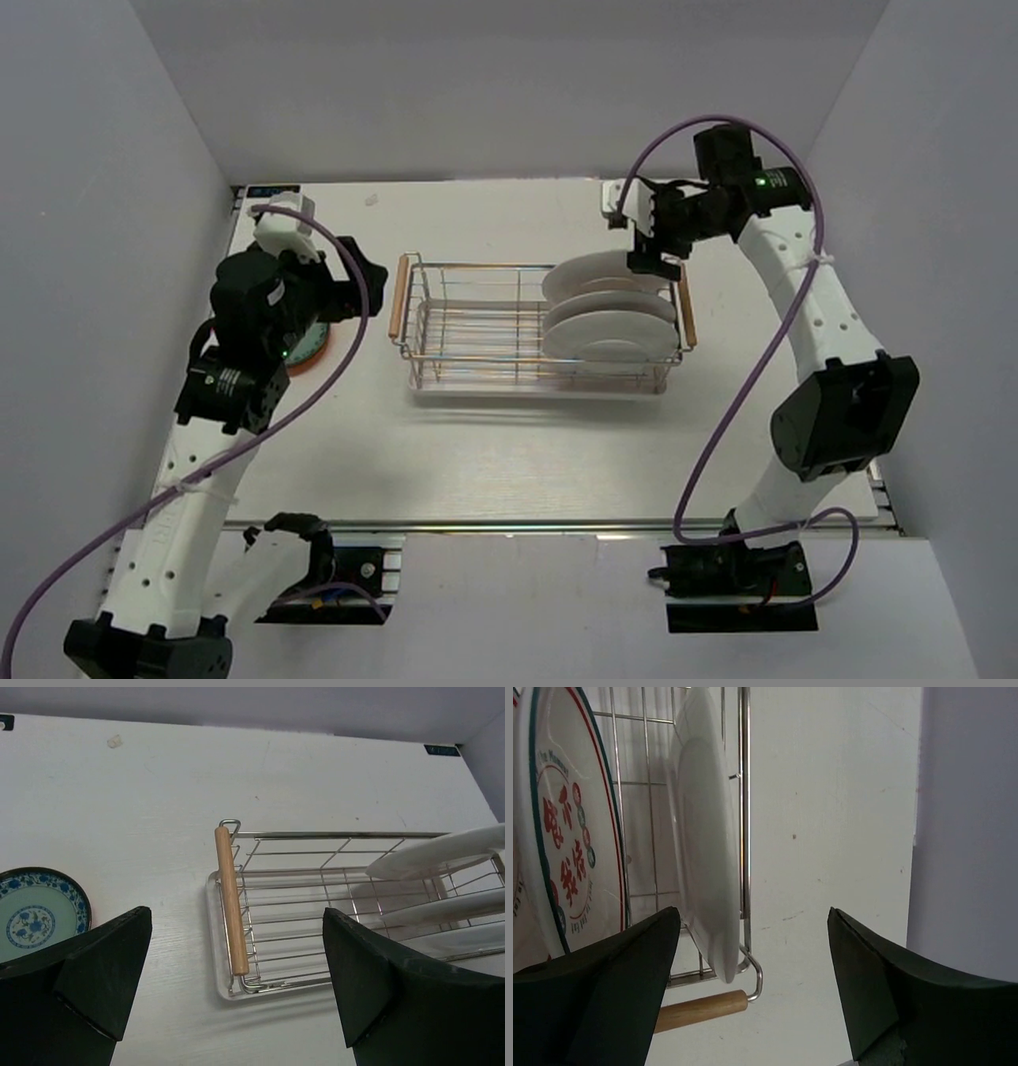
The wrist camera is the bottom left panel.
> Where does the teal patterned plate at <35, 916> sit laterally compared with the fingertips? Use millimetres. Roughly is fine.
Left 259 mm.
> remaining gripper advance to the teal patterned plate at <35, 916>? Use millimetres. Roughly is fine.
About 124 mm.
